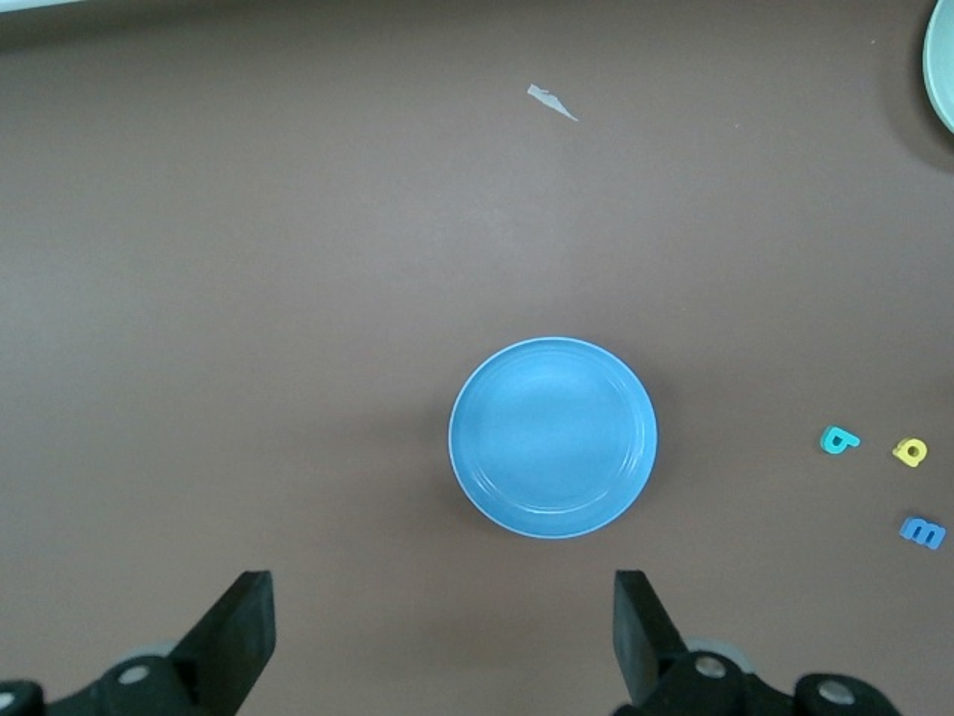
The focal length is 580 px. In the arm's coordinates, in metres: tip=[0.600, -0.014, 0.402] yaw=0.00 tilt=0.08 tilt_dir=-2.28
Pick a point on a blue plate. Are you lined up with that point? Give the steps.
Blue plate: at (552, 436)
Where the gripper would land: (491, 369)
Offset right in the picture ≈ 0.058 m
Offset up in the picture ≈ -0.069 m
Picture right, in the arm's axes = (cos(yaw), sin(yaw)) = (cos(0.00), sin(0.00)) = (1.000, 0.000)
Picture up, in the arm's axes = (-sin(yaw), cos(yaw)) = (0.000, 1.000)
Move = offset right × picture right + offset up × picture up = 0.058 × (1.000, 0.000) + (-0.069) × (0.000, 1.000) = (0.058, -0.069) m
Target = tip + move = (0.600, -0.014) + (0.058, -0.069) = (0.658, -0.083) m
Distance to move = √(0.058² + (-0.069)²) = 0.090 m
Lined up (within 0.02 m)? 0.090 ≥ 0.02, so no
